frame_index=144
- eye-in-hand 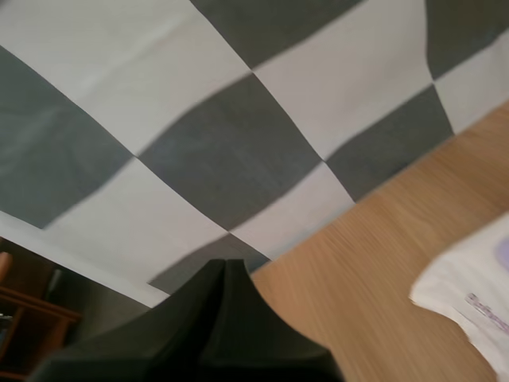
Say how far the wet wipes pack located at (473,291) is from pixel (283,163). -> approx. 217 mm
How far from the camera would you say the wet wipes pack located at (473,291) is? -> approx. 239 mm
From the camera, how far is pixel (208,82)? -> approx. 284 mm
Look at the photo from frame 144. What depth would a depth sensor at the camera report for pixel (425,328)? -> approx. 294 mm
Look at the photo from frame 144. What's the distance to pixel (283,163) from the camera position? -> approx. 363 mm
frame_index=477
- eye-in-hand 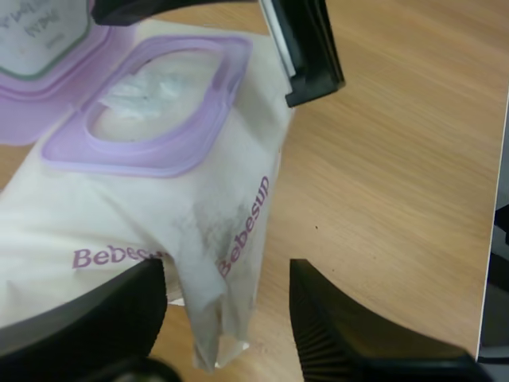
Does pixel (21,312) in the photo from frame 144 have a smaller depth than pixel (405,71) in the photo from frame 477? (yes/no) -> no
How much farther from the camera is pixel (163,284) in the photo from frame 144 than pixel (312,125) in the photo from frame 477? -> 187 mm
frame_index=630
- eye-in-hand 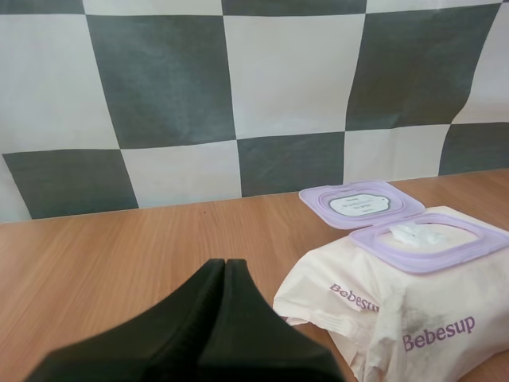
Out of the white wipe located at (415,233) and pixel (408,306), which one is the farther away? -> the white wipe located at (415,233)
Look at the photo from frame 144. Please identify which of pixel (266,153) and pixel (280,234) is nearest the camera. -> pixel (266,153)
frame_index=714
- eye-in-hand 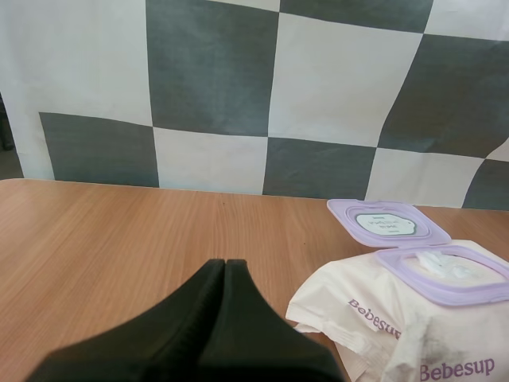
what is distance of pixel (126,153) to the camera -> approx. 422 mm
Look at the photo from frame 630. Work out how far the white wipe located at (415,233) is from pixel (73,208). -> approx. 431 mm
